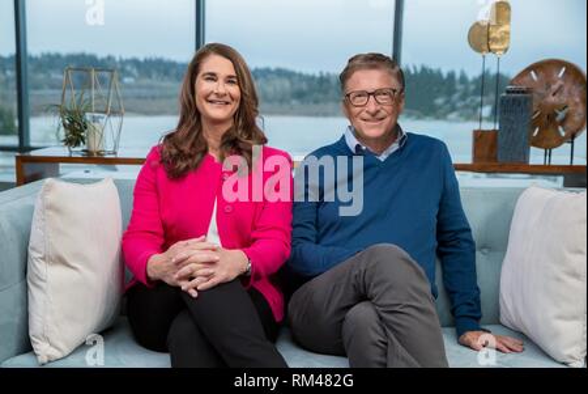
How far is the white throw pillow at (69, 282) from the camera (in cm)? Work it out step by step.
Edges: (56, 178), (60, 359)
Physical size ≈ 32.6 cm
Size in the image = √((60 − 56)² + (359 − 178)²) = 181 px
Focal length ≈ 670 px
Depth = focal length × physical size / size in the image = 670 × 32.6 / 181 = 120.7 cm
